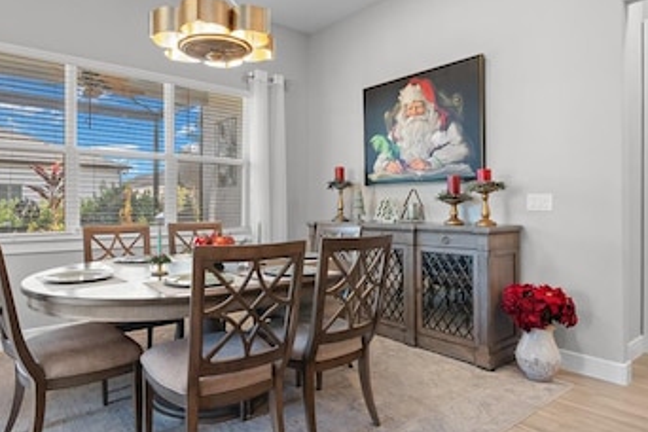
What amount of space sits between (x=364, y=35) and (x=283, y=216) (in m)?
1.96

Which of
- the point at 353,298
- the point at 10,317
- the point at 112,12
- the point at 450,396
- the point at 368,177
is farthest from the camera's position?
the point at 368,177

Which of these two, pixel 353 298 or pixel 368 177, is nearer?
pixel 353 298

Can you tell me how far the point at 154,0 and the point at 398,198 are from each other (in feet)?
9.02

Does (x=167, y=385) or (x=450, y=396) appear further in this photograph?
(x=450, y=396)

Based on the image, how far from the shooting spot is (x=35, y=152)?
3230mm

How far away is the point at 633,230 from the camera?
3.05 meters

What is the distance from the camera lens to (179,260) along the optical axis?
2.55 m

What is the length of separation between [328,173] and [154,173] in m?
1.80

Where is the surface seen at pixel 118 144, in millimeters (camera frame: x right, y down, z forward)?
(-1760, -603, 3675)

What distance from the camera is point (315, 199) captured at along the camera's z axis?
4.92 metres

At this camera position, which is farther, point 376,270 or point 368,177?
point 368,177

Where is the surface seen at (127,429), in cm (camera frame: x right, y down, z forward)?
(-93, 100, 204)

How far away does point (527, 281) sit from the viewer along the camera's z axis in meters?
3.24

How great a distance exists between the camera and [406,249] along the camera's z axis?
342cm

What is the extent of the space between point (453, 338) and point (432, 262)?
20.9 inches

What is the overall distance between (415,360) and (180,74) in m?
3.07

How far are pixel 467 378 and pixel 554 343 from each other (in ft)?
1.87

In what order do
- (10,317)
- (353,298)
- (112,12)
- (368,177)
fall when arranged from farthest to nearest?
(368,177)
(112,12)
(353,298)
(10,317)

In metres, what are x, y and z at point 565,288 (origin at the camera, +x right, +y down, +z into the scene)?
(1.55, 0.47, 3.08)

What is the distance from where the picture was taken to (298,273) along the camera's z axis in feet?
5.56

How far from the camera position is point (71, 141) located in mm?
3401

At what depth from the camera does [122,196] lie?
368 centimetres
